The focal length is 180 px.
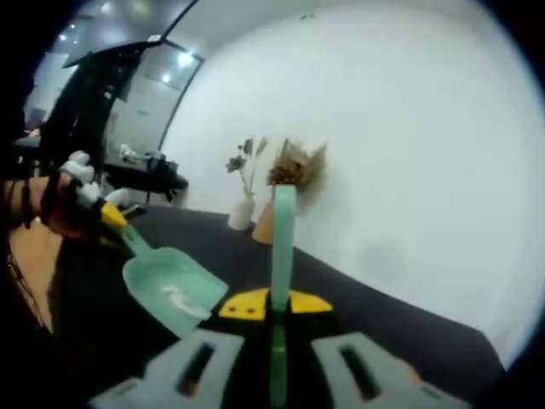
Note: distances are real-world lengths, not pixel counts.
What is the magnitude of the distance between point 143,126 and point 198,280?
7.656 ft

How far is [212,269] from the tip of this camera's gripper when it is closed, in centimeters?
23.5

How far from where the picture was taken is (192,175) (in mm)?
1181

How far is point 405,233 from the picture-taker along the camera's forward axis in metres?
0.43

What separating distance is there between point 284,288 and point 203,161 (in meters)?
1.19

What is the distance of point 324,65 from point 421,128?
0.55 meters

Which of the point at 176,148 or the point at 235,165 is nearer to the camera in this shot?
the point at 235,165

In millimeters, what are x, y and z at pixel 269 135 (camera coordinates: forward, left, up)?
(788, 46, 322)

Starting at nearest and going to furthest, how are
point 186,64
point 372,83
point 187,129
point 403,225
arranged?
point 403,225, point 372,83, point 187,129, point 186,64

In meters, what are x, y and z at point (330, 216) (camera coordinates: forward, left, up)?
(0.586, -0.173, -0.039)

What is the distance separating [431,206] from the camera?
0.39 metres

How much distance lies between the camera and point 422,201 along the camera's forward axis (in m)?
0.41

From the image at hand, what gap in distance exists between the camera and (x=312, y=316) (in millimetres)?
70

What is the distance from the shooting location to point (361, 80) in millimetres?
545

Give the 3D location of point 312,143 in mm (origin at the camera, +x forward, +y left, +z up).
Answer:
(653, -129, 238)

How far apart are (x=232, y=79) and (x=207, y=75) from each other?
714 mm

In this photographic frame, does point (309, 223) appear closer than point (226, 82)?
Yes

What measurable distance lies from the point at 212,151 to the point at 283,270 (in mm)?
1138

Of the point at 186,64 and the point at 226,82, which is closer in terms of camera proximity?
the point at 226,82

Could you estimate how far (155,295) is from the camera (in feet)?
0.57

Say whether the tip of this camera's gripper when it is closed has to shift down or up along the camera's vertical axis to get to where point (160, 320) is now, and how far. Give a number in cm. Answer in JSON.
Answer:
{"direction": "down", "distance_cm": 7.8}

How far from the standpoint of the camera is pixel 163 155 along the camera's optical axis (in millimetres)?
1027

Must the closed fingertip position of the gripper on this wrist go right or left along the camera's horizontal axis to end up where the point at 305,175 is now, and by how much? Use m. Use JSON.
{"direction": "right", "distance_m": 0.070}

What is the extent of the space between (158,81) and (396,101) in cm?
250.8

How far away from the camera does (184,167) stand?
1.28 meters

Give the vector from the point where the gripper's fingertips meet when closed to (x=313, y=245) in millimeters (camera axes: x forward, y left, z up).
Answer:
(481, -109, -87)

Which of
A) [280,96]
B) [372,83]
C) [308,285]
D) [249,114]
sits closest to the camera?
[308,285]
